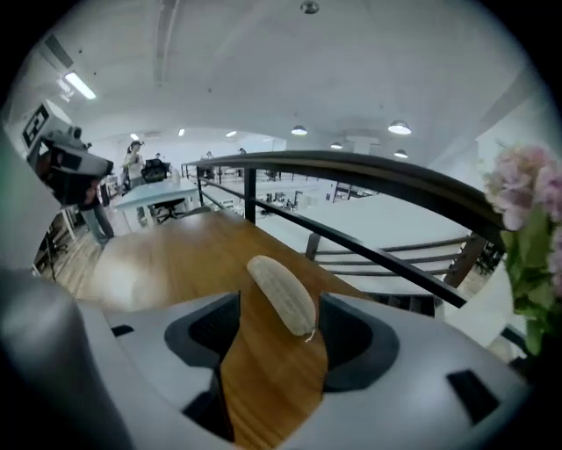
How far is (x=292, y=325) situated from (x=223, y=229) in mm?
408

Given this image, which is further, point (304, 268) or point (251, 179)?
point (251, 179)

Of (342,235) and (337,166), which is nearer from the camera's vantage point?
(337,166)

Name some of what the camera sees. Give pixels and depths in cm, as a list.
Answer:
- case (279,289): 20.1 cm

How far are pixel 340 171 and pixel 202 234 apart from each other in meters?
0.478

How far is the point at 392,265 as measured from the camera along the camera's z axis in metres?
0.263

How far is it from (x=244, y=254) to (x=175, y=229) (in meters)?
0.330

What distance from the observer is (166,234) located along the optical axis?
1.336ft

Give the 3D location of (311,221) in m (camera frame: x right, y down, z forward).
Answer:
(0.109, -0.021, 0.459)

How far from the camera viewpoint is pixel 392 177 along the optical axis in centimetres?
21.9

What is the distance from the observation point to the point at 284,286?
0.659ft

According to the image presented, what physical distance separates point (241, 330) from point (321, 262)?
2.175 m

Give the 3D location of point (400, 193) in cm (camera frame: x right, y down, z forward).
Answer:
(25.5, -7.1, 22.0)

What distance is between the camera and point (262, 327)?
18.9 centimetres

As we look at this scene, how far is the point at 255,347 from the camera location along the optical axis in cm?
15.8

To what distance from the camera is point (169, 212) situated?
6.718ft

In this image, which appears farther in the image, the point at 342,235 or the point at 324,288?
the point at 342,235

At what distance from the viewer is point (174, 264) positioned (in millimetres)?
289
